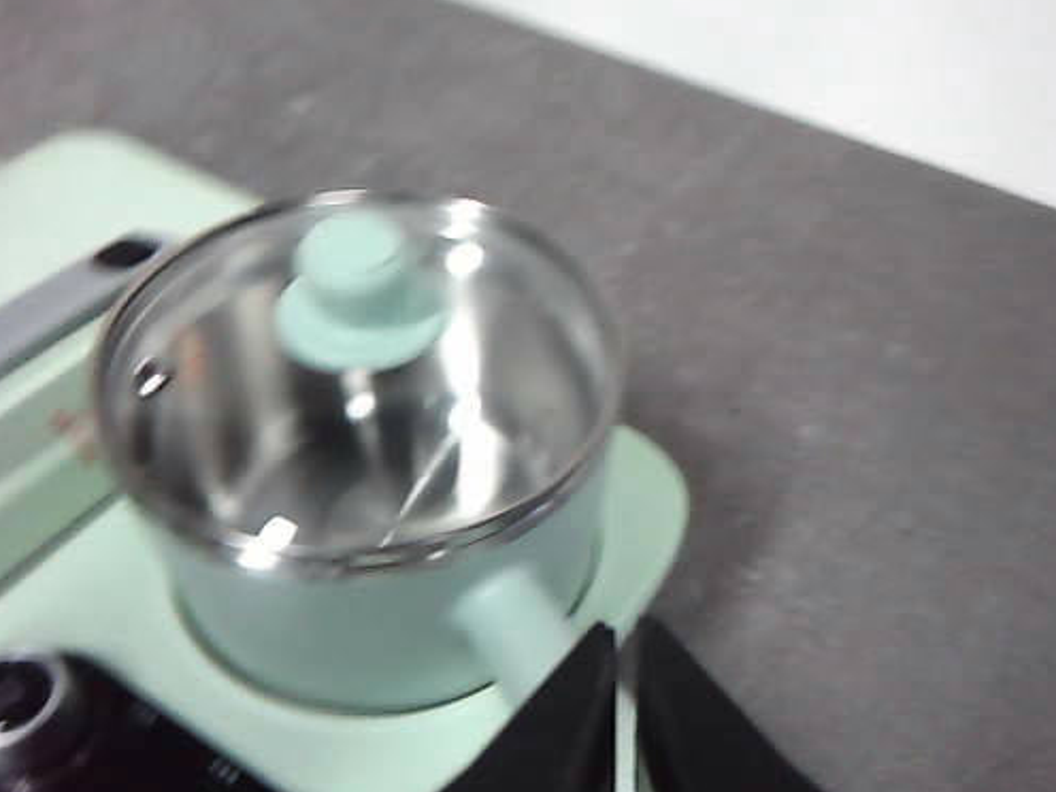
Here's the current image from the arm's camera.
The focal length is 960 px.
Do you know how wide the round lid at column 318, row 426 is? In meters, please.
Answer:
0.155 m
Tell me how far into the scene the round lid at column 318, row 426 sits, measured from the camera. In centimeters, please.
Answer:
33.1 cm
